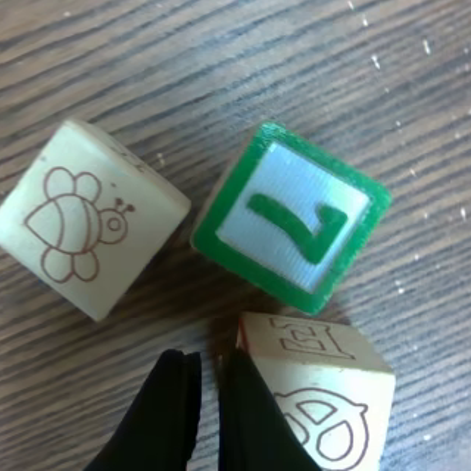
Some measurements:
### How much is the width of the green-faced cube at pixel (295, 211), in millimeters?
30 mm

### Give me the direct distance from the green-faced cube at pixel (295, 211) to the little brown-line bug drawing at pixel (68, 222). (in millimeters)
45 mm

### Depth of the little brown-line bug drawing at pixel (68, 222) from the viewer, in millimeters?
95 mm

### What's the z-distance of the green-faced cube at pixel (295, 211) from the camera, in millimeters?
94 mm

